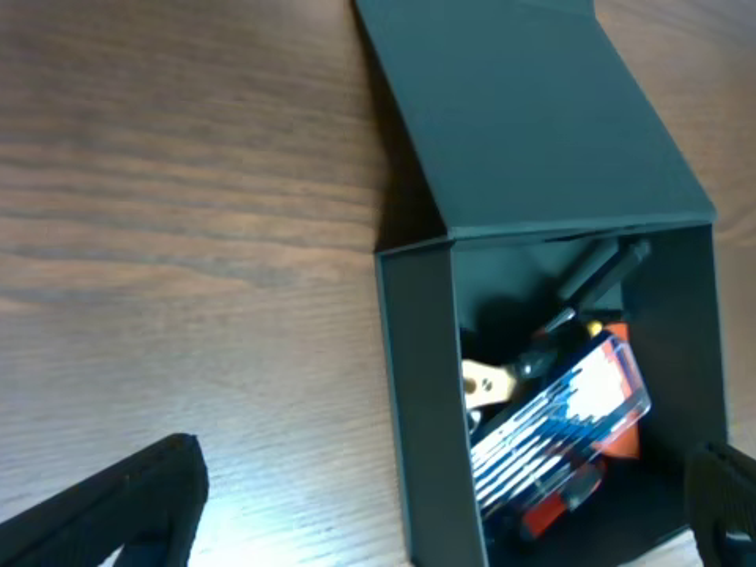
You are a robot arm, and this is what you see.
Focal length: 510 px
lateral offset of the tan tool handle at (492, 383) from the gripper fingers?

24 millimetres right, more or less.

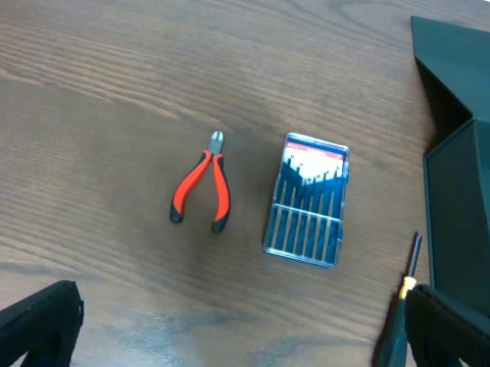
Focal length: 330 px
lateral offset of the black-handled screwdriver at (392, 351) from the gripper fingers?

130 millimetres right, more or less.

